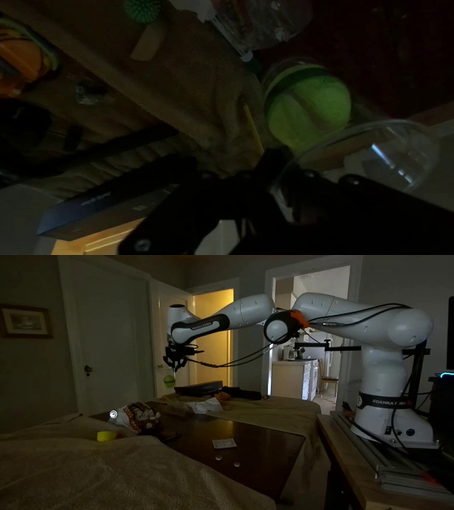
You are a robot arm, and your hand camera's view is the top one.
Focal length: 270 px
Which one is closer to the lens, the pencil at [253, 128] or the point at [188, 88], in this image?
That would be the point at [188, 88].
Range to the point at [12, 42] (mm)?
I'd estimate 297 mm.
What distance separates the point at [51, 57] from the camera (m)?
It's roughly 0.332 m from the lens.
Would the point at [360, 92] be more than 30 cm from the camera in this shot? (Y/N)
Y
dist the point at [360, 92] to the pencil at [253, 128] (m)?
0.176 m
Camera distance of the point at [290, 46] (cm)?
35.1 cm or so.
